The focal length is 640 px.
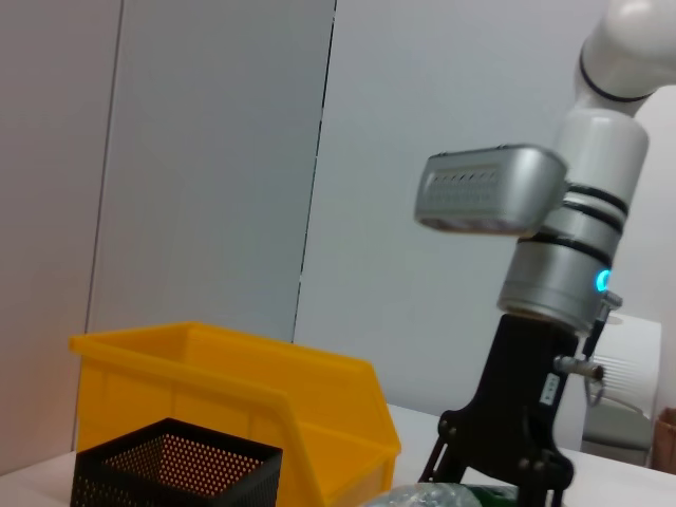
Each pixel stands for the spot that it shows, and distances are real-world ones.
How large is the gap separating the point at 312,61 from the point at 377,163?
0.163 metres

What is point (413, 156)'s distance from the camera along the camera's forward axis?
878 mm

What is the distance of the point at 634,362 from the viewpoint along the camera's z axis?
2428mm

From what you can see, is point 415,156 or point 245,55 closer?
point 245,55

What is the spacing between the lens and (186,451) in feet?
1.133

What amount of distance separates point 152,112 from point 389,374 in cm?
48.2

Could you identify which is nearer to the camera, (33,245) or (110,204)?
(33,245)

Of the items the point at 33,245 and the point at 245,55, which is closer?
the point at 33,245

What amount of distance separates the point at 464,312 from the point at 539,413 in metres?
0.482

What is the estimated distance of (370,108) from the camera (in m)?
0.899

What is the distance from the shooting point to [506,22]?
83.7 centimetres

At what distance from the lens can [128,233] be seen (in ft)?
1.929

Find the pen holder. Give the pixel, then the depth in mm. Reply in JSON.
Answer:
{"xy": [174, 465], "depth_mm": 346}

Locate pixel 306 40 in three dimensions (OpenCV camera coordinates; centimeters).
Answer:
(-3.2, -28.6, 85.4)

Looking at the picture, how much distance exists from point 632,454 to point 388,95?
1.927m

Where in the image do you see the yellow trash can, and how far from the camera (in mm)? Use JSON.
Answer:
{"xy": [244, 413], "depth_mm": 406}

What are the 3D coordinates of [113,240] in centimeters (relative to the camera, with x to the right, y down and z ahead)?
(-19.2, -1.4, 57.2)

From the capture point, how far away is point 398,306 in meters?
0.884

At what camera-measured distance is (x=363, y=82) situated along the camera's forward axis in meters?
0.903
